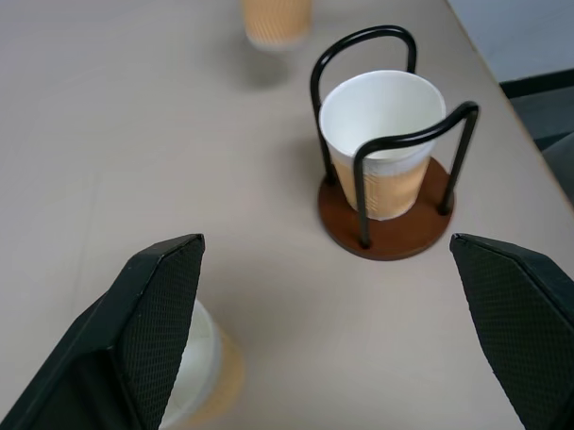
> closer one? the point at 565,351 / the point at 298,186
point at 565,351
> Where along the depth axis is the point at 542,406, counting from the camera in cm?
6.7
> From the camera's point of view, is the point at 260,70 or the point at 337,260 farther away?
point at 260,70
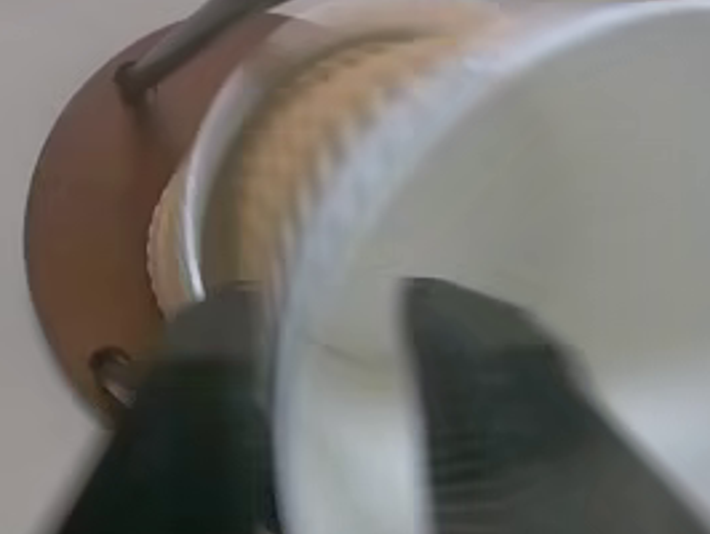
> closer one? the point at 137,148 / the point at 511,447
point at 511,447
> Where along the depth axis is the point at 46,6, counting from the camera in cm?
23.3
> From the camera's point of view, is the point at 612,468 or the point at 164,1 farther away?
point at 164,1
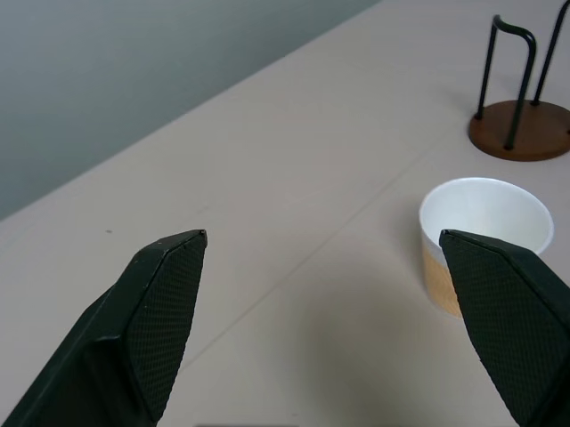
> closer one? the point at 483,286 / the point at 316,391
point at 483,286
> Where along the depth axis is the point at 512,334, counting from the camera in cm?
7.2
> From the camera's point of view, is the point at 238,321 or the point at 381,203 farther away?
point at 381,203
